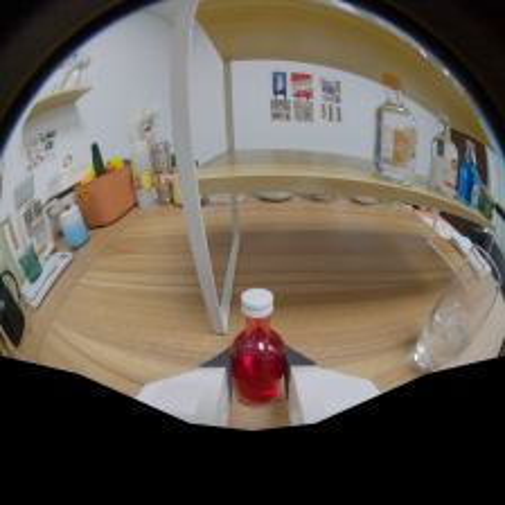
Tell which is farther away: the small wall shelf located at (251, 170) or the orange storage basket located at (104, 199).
the orange storage basket
